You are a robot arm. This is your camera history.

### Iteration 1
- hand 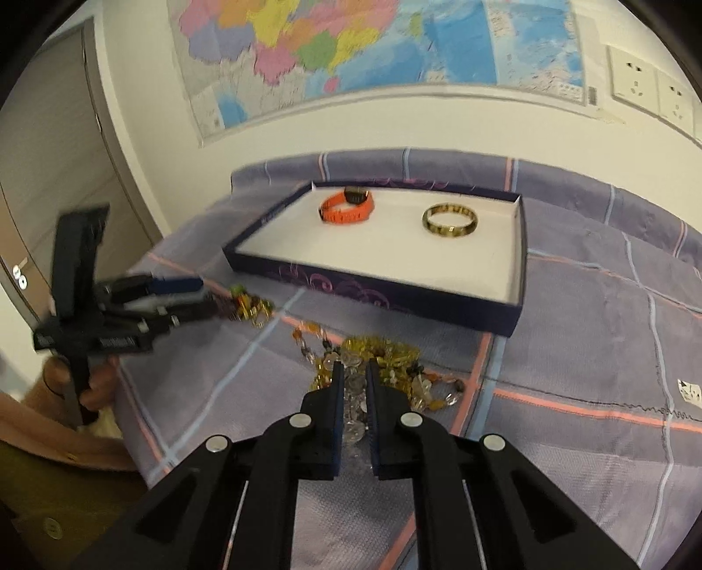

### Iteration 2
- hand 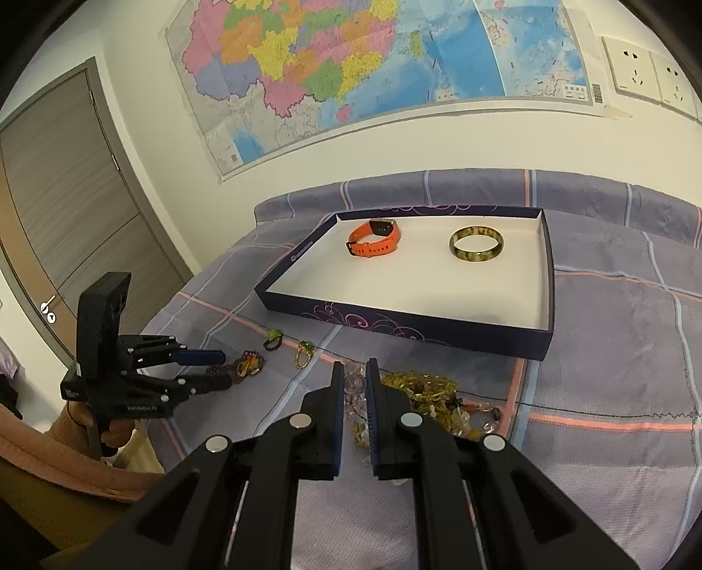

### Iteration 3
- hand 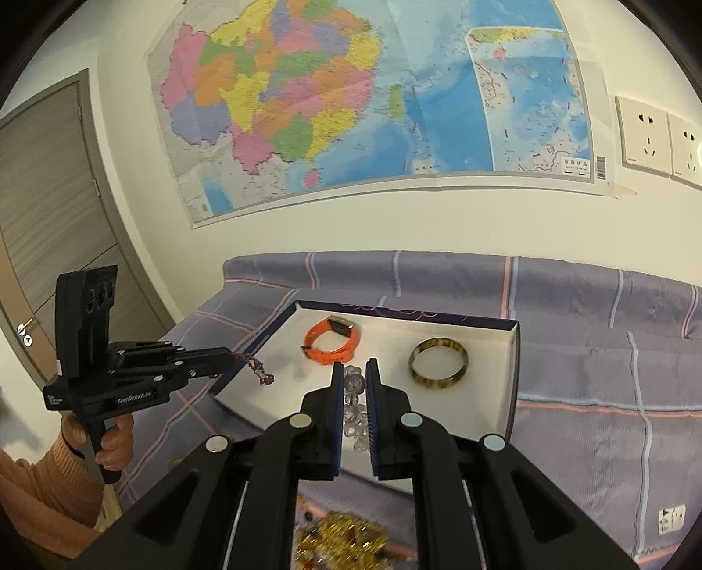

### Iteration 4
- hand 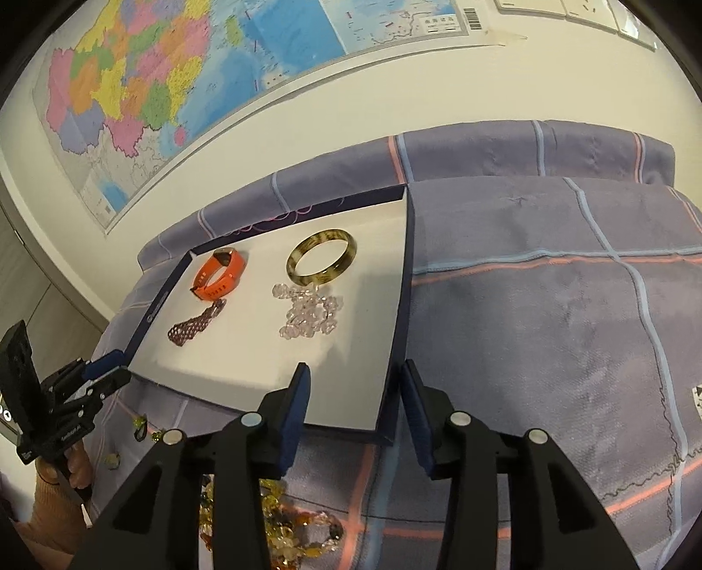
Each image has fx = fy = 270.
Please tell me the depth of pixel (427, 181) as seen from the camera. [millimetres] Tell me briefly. I'd say 241 mm.
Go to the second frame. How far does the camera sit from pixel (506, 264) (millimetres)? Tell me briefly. Approximately 234 mm.
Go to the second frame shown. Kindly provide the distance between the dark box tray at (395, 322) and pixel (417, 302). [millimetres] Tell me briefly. Just about 46 mm.
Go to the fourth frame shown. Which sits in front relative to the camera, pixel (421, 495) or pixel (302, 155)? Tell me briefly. Looks like pixel (421, 495).
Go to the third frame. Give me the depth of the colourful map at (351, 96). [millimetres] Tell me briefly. That's 283 mm.
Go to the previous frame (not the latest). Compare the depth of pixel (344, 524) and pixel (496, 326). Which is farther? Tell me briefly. Pixel (496, 326) is the more distant one.
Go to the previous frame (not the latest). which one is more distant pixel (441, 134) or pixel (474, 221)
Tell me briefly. Pixel (474, 221) is the farther one.
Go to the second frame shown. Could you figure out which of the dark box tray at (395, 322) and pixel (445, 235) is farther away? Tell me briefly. Pixel (445, 235) is further.
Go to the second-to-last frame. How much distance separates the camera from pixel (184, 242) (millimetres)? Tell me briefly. Looks like 782 mm.
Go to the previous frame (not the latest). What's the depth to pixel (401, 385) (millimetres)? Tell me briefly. Pixel (401, 385) sits about 252 mm away.
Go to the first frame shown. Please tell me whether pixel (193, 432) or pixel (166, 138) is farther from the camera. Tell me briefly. pixel (166, 138)
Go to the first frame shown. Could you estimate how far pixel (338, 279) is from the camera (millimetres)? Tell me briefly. Close to 209 mm.
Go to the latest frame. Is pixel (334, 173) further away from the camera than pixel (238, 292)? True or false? true
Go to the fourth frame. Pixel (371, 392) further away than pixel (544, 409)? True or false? true
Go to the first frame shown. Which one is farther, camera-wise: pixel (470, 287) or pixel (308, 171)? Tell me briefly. pixel (308, 171)
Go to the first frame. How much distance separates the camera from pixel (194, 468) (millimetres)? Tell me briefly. The camera is 53 mm from pixel (194, 468).
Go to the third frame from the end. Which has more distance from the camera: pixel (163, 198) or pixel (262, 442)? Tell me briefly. Probably pixel (163, 198).
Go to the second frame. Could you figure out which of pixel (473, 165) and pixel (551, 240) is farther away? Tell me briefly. The farther one is pixel (473, 165).
